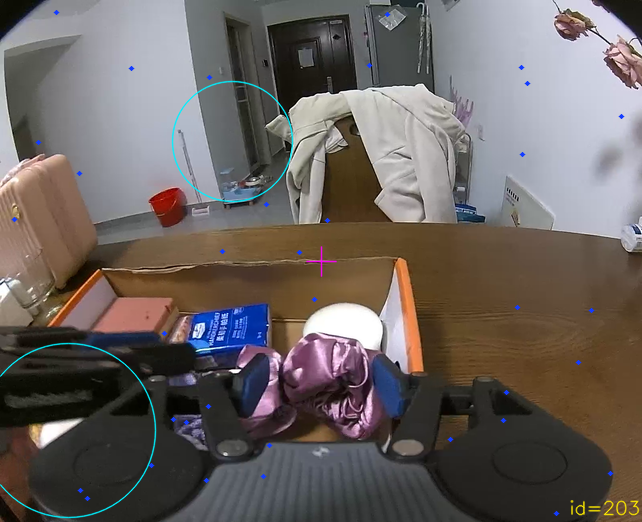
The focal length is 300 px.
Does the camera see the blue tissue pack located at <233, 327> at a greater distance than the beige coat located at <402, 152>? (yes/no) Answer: no
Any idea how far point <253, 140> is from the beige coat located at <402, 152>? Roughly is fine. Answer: ~121 inches
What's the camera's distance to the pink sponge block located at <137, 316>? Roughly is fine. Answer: ~10 inches
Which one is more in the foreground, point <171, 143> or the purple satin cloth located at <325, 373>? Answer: the purple satin cloth located at <325, 373>
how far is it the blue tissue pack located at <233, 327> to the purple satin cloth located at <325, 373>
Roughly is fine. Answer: ~5 inches
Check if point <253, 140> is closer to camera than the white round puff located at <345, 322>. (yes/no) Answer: no
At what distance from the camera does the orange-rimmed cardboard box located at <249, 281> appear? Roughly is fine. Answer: ~10 inches
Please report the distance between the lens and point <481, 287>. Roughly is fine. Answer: ~11 inches
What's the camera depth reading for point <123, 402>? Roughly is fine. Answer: ~3 inches
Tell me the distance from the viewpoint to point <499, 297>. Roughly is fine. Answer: ~11 inches
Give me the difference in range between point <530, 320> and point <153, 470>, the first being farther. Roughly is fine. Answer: ~8 inches
